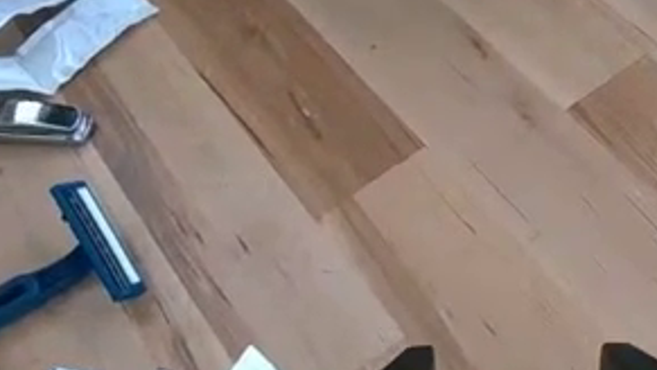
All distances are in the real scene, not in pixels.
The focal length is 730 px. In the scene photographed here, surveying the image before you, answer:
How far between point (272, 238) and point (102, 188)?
0.06 metres

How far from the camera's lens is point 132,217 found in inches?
9.91

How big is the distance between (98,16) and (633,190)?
0.21m

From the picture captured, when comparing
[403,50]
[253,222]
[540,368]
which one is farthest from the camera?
[403,50]

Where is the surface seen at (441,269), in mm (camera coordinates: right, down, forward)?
(34, 25, 216)

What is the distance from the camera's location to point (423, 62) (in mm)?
261

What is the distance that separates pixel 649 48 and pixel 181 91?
0.17 metres

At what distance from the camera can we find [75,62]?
0.962ft

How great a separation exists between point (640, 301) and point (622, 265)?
0.041ft

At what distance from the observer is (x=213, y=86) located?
0.28 metres

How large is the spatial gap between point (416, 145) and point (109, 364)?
11.5cm

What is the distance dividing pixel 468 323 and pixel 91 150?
0.480ft

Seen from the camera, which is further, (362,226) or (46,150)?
(46,150)

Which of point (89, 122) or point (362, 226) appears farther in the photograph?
point (89, 122)

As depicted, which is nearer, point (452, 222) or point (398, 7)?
point (452, 222)

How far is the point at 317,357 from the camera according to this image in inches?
8.26

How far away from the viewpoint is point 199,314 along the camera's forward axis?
22.6 centimetres

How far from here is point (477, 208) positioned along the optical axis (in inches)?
8.83

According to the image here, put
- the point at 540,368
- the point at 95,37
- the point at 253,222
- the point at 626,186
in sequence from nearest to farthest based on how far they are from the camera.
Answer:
the point at 540,368
the point at 626,186
the point at 253,222
the point at 95,37

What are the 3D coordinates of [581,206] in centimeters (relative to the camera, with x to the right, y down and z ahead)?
(7.8, 0.6, 21.6)

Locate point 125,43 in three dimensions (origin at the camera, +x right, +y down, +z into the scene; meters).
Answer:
(-0.074, -0.052, 0.297)

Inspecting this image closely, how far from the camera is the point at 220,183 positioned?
252 millimetres

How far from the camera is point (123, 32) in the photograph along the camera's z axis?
0.30 meters
